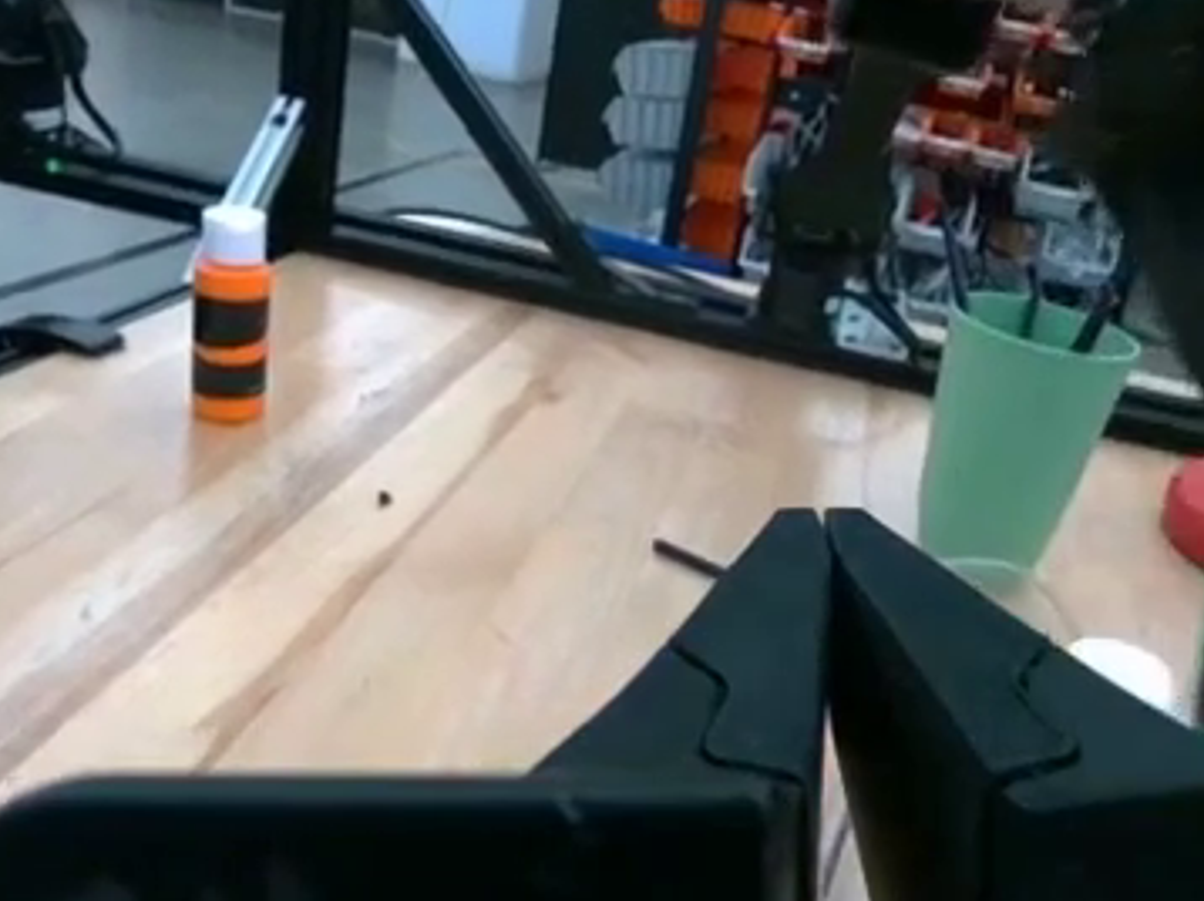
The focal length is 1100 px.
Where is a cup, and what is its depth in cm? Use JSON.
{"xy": [1024, 405], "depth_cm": 47.8}
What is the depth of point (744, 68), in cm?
255.5
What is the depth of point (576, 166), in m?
3.900
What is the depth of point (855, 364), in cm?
75.1
